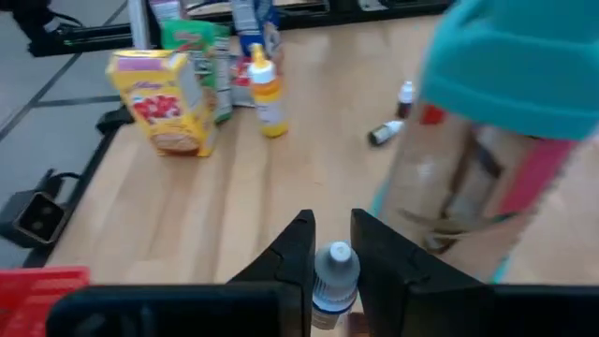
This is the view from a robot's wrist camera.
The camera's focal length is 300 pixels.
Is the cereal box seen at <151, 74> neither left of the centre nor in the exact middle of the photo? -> No.
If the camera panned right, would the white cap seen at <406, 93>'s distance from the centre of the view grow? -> No.
